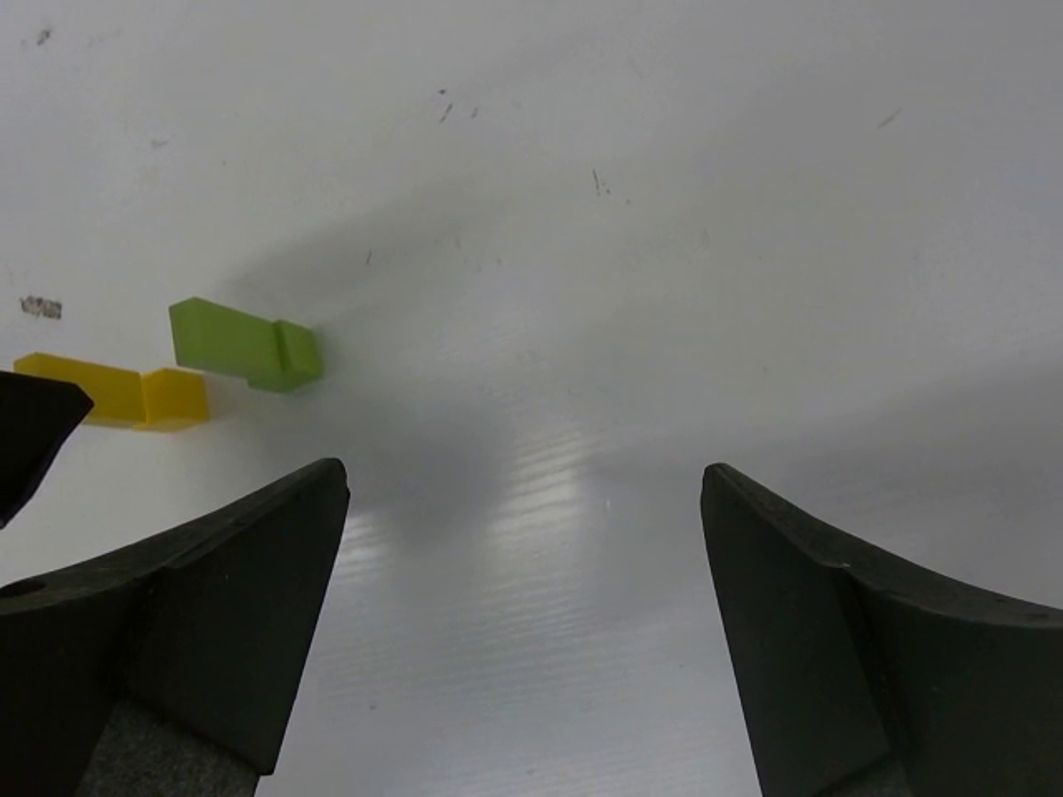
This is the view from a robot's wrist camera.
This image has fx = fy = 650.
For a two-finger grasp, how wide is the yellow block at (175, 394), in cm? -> 2.9 cm.
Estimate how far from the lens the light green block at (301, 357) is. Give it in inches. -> 12.0 in.
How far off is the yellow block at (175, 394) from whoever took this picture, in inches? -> 12.4 in.
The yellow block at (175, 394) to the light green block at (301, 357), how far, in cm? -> 6.9 cm.
